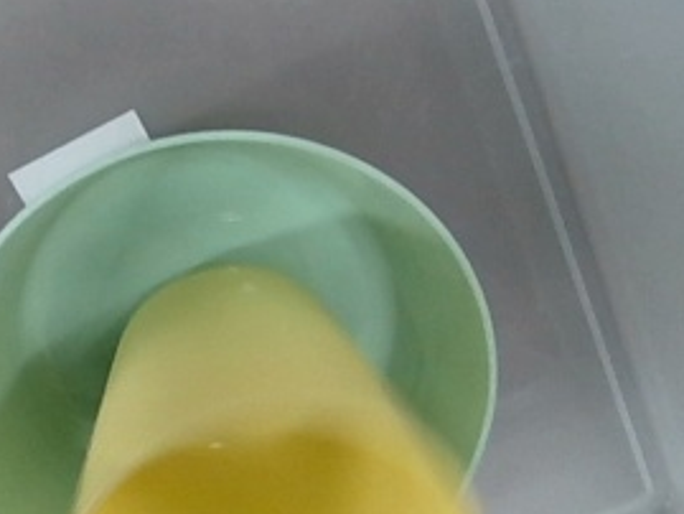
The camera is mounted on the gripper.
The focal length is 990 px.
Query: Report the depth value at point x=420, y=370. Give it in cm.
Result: 25.4cm
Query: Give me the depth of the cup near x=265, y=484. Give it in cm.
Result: 24.5cm
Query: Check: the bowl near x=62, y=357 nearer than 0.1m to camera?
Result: no
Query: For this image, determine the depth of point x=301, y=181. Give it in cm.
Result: 24.6cm
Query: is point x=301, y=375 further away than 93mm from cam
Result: yes
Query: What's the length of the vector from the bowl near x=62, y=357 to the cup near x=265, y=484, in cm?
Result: 6.3cm
